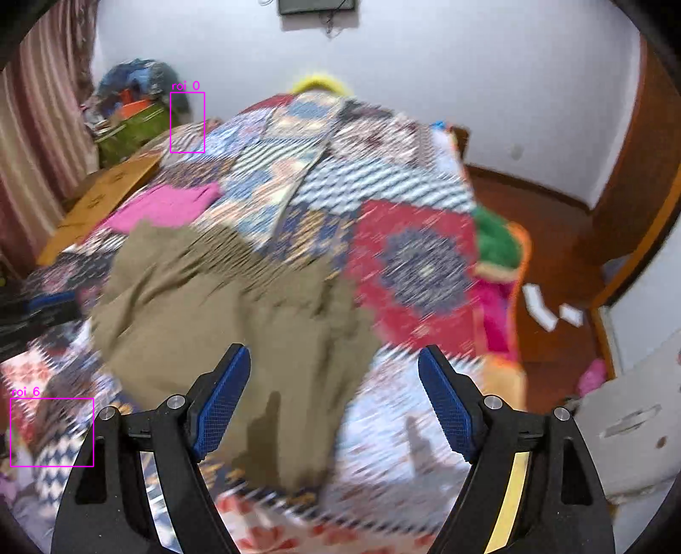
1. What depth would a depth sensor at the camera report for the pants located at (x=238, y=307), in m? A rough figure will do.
0.23
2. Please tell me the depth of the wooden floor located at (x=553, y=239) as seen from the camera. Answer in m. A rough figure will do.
1.11
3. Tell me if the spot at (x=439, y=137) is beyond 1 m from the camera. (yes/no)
No
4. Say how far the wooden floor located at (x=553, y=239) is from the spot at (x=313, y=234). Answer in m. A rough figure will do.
1.55
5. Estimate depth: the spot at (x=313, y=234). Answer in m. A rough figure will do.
0.30
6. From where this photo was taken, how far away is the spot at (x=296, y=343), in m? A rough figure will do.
0.22
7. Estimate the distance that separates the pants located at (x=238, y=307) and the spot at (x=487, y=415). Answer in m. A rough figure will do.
0.22
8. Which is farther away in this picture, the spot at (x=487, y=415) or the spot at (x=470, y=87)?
spot at (x=470, y=87)
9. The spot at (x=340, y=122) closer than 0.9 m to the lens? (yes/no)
Yes
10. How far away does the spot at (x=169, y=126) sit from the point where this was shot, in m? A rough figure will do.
1.28
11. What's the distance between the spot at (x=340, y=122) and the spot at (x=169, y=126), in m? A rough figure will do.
1.52
